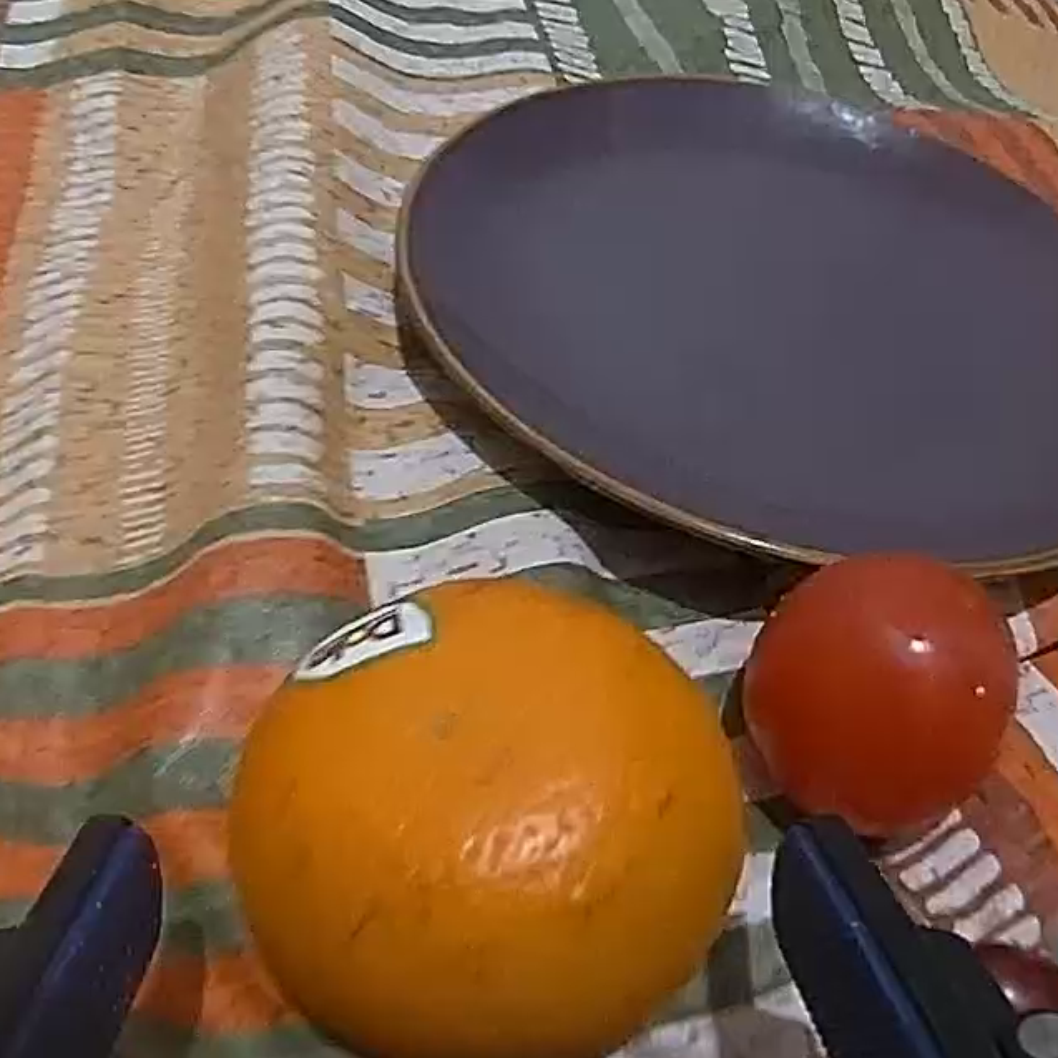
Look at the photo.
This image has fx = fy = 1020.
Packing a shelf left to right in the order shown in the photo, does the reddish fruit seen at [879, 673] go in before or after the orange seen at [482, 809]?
after
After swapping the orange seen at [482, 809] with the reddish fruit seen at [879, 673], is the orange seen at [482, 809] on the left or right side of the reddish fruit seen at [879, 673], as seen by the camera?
right
